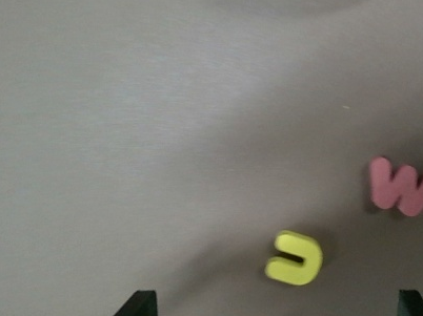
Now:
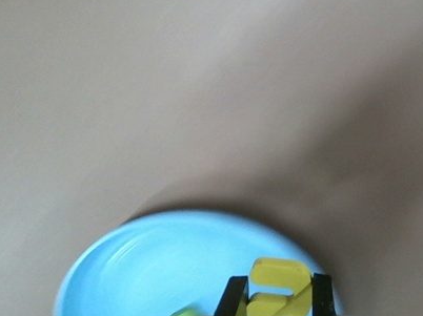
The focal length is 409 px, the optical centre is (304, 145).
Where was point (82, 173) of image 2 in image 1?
out of view
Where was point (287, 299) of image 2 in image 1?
moved
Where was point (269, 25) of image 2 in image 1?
out of view
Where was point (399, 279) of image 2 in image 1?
out of view
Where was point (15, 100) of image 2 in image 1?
out of view
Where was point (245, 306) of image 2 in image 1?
on the gripper
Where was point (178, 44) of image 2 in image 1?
out of view
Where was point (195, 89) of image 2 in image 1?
out of view
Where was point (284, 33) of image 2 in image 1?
out of view
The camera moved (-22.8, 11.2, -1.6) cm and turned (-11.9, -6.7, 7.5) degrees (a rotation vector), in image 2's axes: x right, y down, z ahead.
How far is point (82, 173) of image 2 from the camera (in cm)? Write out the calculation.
In image 1: out of view, so can't triangulate
Depth ≈ 27.2 cm
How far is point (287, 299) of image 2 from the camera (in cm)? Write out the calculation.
In image 1: it moved, so can't triangulate
Depth ≈ 15.1 cm
